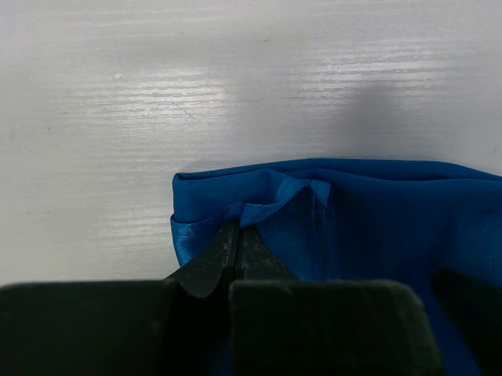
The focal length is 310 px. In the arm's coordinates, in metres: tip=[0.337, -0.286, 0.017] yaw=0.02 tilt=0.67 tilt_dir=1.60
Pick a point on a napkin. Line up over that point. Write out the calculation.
Napkin: pixel (376, 211)
Spot straight below the gripper: (241, 222)
Error right in the image ≈ 0.063 m
Error up in the image ≈ 0.008 m
Image right, in the arm's axes = (cos(yaw), sin(yaw)) = (cos(0.02), sin(0.02)) = (1.000, 0.020)
Image up, in the arm's axes = (-sin(yaw), cos(yaw)) = (-0.020, 1.000)
Move = error right · image right + error up · image up = 0.063 · (1.000, 0.020) + 0.008 · (-0.020, 1.000) = (0.063, 0.009) m
Goal = tip + move = (0.337, -0.286) + (0.063, 0.009) = (0.400, -0.277) m
Distance to move = √(0.063² + 0.009²) = 0.064 m
Already lined up (within 0.02 m)? 0.064 ≥ 0.02, so no
